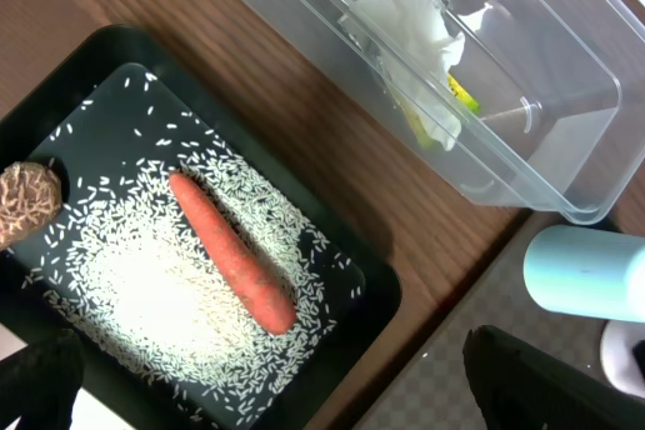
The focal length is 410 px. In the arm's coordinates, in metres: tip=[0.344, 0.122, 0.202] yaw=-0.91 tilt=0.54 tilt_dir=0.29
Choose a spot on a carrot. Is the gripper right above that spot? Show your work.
Carrot: pixel (251, 281)
Spot straight below the gripper: (213, 264)
Error right in the image ≈ 0.025 m
Error up in the image ≈ -0.010 m
Image right, in the arm's axes = (cos(yaw), sin(yaw)) = (cos(-0.91), sin(-0.91)) = (0.614, -0.790)
Image up, in the arm's axes = (-sin(yaw), cos(yaw)) = (0.790, 0.614)
Move = error right × image right + error up × image up = 0.025 × (0.614, -0.790) + (-0.010) × (0.790, 0.614) = (0.007, -0.026) m
Goal = tip + move = (0.344, 0.122) + (0.007, -0.026) = (0.351, 0.096) m
Distance to move = √(0.007² + (-0.026)²) = 0.027 m
Lined up (within 0.02 m)? 0.027 ≥ 0.02, so no
